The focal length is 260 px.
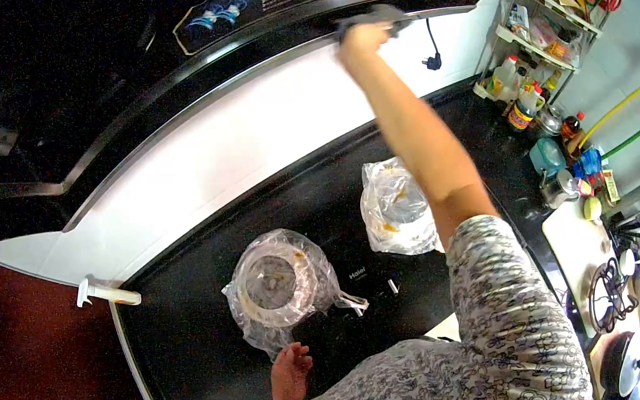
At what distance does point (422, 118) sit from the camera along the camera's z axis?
0.838 ft

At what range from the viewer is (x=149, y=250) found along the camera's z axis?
26.34 inches

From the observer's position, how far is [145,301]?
73.1 centimetres

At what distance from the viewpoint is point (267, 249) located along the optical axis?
0.668 metres

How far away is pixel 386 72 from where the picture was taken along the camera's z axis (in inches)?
10.54

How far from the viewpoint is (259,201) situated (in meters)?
0.755

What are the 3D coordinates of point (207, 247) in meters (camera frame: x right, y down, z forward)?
(-0.369, 0.147, 0.762)

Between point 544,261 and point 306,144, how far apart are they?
0.834 metres

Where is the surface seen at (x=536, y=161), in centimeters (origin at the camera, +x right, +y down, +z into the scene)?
(76.1, -16.3, 65.8)

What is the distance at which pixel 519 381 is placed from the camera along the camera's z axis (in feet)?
0.290

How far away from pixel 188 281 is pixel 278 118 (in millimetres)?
618

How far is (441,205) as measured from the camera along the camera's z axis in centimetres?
25.3

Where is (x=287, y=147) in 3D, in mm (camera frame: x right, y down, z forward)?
(-88, -142, 679)

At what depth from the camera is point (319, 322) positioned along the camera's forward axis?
627 millimetres
